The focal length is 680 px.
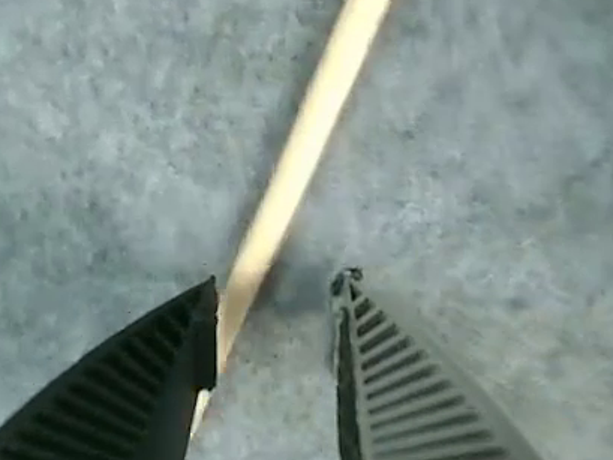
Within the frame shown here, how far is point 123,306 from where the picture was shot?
0.431ft

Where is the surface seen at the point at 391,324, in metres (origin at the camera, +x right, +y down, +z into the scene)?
(0.014, 0.015, 0.112)

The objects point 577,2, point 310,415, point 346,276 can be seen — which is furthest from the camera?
point 310,415

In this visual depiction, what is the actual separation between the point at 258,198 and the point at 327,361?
0.04m

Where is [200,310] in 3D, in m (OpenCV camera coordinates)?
(-0.019, 0.014, 0.119)

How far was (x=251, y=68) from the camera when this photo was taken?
0.11 meters

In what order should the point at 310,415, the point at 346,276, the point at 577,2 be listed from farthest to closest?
the point at 310,415 → the point at 346,276 → the point at 577,2

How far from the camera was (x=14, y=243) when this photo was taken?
12.3cm

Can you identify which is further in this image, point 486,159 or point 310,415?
point 310,415

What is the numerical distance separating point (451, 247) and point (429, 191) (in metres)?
0.01

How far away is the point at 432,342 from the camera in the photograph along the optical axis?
0.353 ft

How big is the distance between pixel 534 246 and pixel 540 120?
2.5cm

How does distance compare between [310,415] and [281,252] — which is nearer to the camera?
[281,252]

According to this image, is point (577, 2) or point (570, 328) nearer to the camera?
point (577, 2)

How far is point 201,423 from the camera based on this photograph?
0.489 feet

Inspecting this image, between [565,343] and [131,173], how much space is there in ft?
0.30

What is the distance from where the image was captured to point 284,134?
114 millimetres

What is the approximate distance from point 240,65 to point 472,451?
0.07 m

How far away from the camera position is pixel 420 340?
0.11m

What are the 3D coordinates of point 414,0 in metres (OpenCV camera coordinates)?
(0.016, -0.035, 0.103)

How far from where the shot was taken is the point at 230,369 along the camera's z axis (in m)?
0.14

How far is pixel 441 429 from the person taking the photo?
9.2 cm

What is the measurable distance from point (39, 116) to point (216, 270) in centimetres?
4.3
